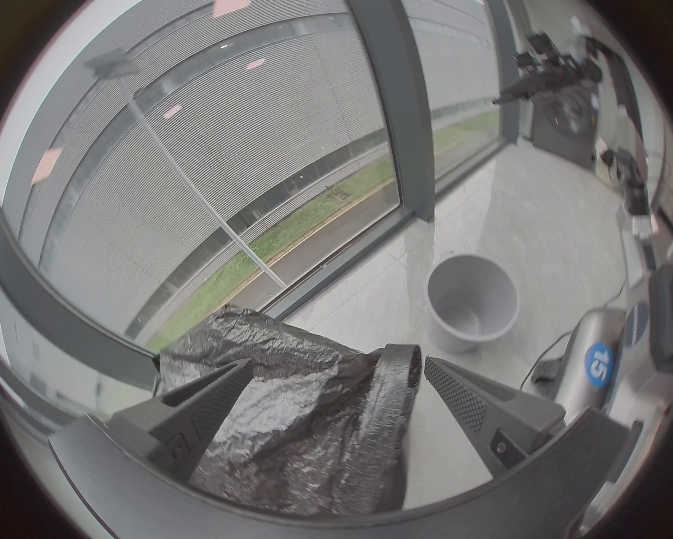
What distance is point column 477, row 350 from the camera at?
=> Around 0.446m.
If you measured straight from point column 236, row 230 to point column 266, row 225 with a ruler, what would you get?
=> Around 0.104m.
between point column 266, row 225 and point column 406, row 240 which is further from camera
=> Point column 406, row 240.
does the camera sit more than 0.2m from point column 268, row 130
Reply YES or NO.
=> YES.
